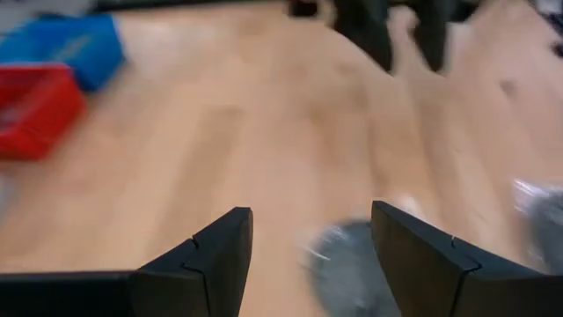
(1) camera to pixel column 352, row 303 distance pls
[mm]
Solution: approx. 181 mm
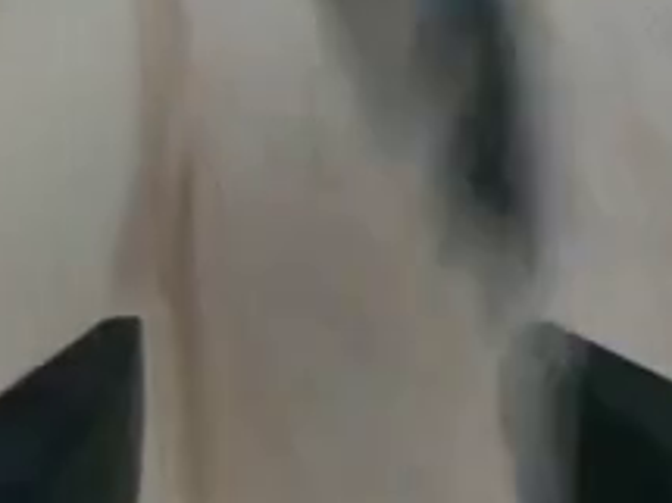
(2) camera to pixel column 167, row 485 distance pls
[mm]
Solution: approx. 146 mm
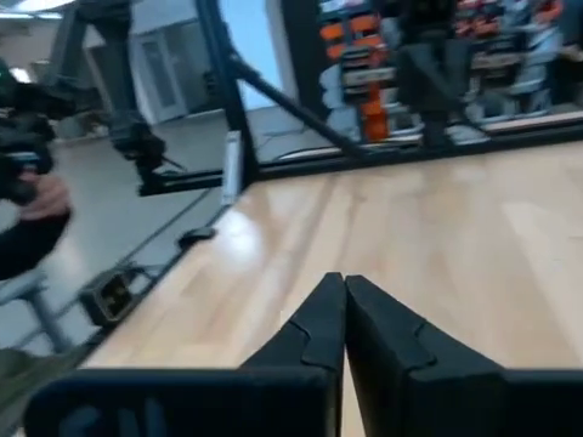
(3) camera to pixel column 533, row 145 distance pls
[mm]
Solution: approx. 644 mm
